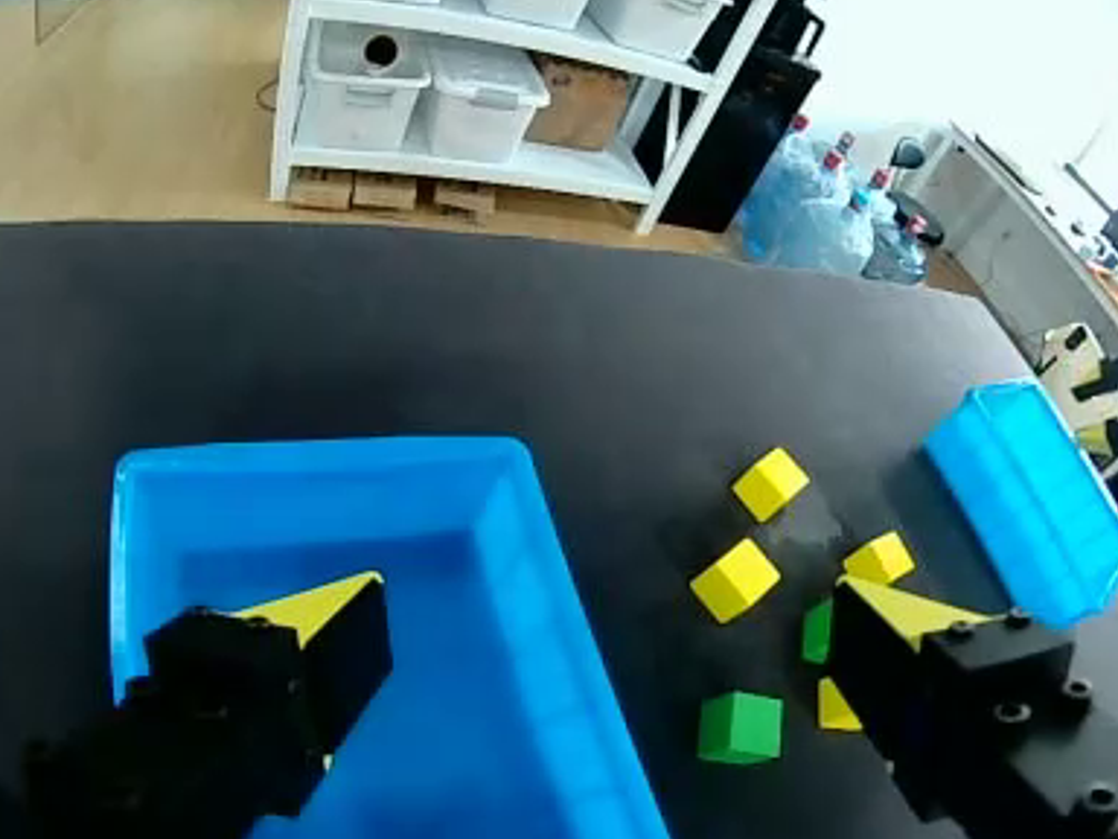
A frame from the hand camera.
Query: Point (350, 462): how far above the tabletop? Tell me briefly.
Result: Measured up from the tabletop, point (350, 462) is at 6.7 cm.
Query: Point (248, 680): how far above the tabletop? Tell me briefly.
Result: Point (248, 680) is 19.2 cm above the tabletop.
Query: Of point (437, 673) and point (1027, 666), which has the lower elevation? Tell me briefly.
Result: Of point (437, 673) and point (1027, 666), point (437, 673) is lower.
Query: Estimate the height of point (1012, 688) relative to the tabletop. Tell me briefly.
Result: Measured up from the tabletop, point (1012, 688) is at 22.9 cm.
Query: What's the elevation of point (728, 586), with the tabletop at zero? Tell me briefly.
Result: Measured up from the tabletop, point (728, 586) is at 2.3 cm.
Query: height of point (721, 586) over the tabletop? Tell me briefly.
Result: Point (721, 586) is 1.9 cm above the tabletop.
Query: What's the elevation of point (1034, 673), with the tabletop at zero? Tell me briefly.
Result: Point (1034, 673) is 23.1 cm above the tabletop.
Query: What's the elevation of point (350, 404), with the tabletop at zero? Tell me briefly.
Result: Relative to the tabletop, the height of point (350, 404) is 0.0 cm.
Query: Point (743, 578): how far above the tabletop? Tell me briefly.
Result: Measured up from the tabletop, point (743, 578) is at 2.7 cm.
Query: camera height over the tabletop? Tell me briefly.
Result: The camera is 27.6 cm above the tabletop.
